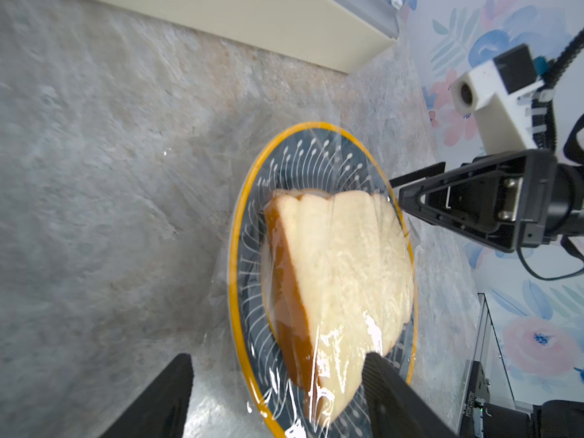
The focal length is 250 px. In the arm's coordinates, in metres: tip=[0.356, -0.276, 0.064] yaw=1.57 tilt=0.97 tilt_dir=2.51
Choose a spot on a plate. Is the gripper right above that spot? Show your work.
Plate: pixel (315, 158)
Spot straight below the gripper: (252, 353)
Error right in the image: about 0.053 m
Error up in the image: about 0.110 m
Image right, in the arm's axes = (cos(yaw), sin(yaw)) = (cos(1.57), sin(1.57)) = (0.001, 1.000)
Image up, in the arm's axes = (-sin(yaw), cos(yaw)) = (-1.000, 0.001)
Move = error right * image right + error up * image up = 0.053 * (0.001, 1.000) + 0.110 * (-1.000, 0.001) = (-0.110, 0.053) m
Target = tip + move = (0.356, -0.276) + (-0.110, 0.053) = (0.246, -0.223) m
Length of the move = sqrt((-0.110)^2 + 0.053^2) = 0.122 m
Lined up (within 0.02 m)? 0.122 >= 0.02, so no
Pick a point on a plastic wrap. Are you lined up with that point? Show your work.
Plastic wrap: pixel (319, 265)
Spot straight below the gripper: (252, 353)
Error right in the image: about 0.043 m
Error up in the image: about 0.038 m
Image right, in the arm's axes = (cos(yaw), sin(yaw)) = (cos(1.57), sin(1.57)) = (0.001, 1.000)
Image up, in the arm's axes = (-sin(yaw), cos(yaw)) = (-1.000, 0.001)
Move = error right * image right + error up * image up = 0.043 * (0.001, 1.000) + 0.038 * (-1.000, 0.001) = (-0.038, 0.043) m
Target = tip + move = (0.356, -0.276) + (-0.038, 0.043) = (0.318, -0.233) m
Length of the move = sqrt((-0.038)^2 + 0.043^2) = 0.057 m
Lined up (within 0.02 m)? 0.057 >= 0.02, so no
